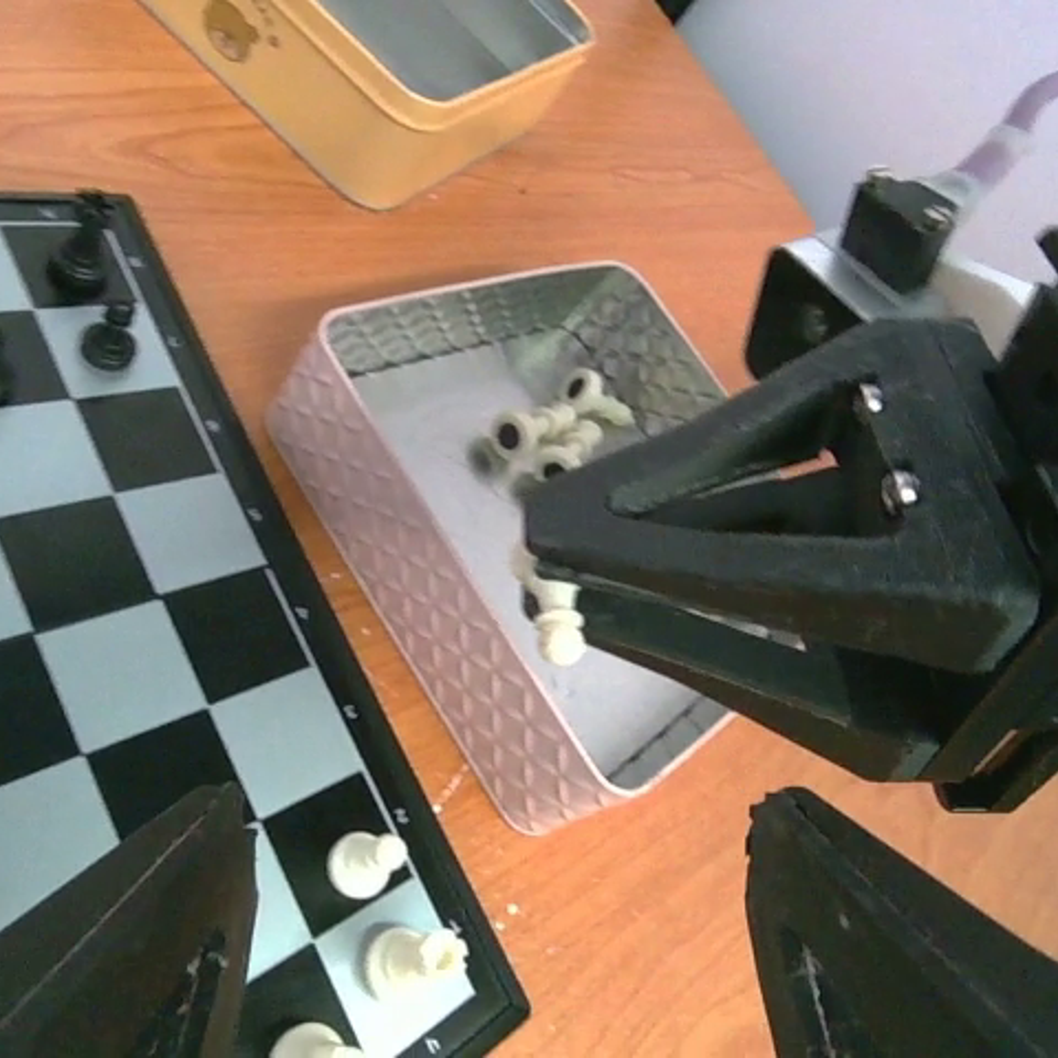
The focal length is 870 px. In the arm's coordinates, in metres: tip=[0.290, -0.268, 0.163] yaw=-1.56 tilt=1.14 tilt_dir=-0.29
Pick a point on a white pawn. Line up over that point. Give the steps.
White pawn: at (402, 957)
Spot straight below the gripper: (184, 988)
Offset right in the picture ≈ 0.047 m
Offset up in the picture ≈ 0.008 m
Picture right, in the arm's axes = (cos(yaw), sin(yaw)) = (cos(-1.56), sin(-1.56)) = (0.011, -1.000)
Picture up, in the arm's axes = (-sin(yaw), cos(yaw)) = (1.000, 0.011)
Move = offset right × picture right + offset up × picture up = 0.047 × (0.011, -1.000) + 0.008 × (1.000, 0.011) = (0.009, -0.047) m
Target = tip + move = (0.290, -0.268) + (0.009, -0.047) = (0.299, -0.315) m
Distance to move = √(0.009² + (-0.047)²) = 0.048 m
Lined up already (within 0.02 m)? 0.048 ≥ 0.02, so no
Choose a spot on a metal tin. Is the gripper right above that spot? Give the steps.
Metal tin: at (393, 93)
Spot straight below the gripper: (184, 988)
Offset right in the picture ≈ 0.004 m
Offset up in the picture ≈ 0.302 m
Picture right, in the arm's axes = (cos(yaw), sin(yaw)) = (cos(-1.56), sin(-1.56)) = (0.011, -1.000)
Picture up, in the arm's axes = (-sin(yaw), cos(yaw)) = (1.000, 0.011)
Move = offset right × picture right + offset up × picture up = 0.004 × (0.011, -1.000) + 0.302 × (1.000, 0.011) = (0.302, -0.001) m
Target = tip + move = (0.290, -0.268) + (0.302, -0.001) = (0.592, -0.269) m
Distance to move = √(0.302² + (-0.001)²) = 0.302 m
Lined up (within 0.02 m)? 0.302 ≥ 0.02, so no
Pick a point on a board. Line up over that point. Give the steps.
Board: at (65, 622)
Spot straight below the gripper: (184, 988)
Offset right in the picture ≈ -0.045 m
Offset up in the picture ≈ 0.076 m
Picture right, in the arm's axes = (cos(yaw), sin(yaw)) = (cos(-1.56), sin(-1.56)) = (0.011, -1.000)
Picture up, in the arm's axes = (-sin(yaw), cos(yaw)) = (1.000, 0.011)
Move = offset right × picture right + offset up × picture up = -0.045 × (0.011, -1.000) + 0.076 × (1.000, 0.011) = (0.076, 0.046) m
Target = tip + move = (0.290, -0.268) + (0.076, 0.046) = (0.366, -0.222) m
Distance to move = √(0.076² + 0.046²) = 0.089 m
Lined up already (within 0.02 m)? 0.089 ≥ 0.02, so no
